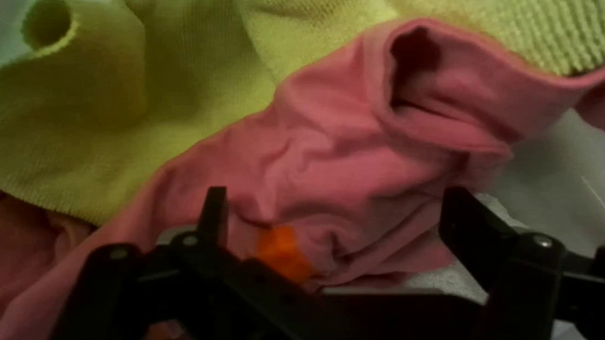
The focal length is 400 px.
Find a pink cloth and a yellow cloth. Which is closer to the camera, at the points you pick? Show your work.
Pink cloth: at (392, 123), depth: about 11.4 cm
Yellow cloth: at (148, 69), depth: about 18.1 cm
Depths: 11.4 < 18.1
Closer to the camera: pink cloth
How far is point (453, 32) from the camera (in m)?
0.09
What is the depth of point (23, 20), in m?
0.12
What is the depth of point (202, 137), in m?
0.19
